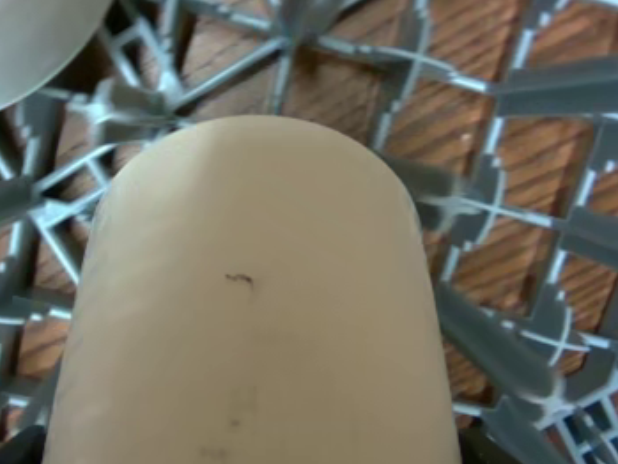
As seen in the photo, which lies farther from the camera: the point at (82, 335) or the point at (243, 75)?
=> point at (243, 75)
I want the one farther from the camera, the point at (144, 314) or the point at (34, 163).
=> point at (34, 163)
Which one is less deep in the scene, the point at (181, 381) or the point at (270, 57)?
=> point at (181, 381)
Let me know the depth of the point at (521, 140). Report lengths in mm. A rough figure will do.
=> 217
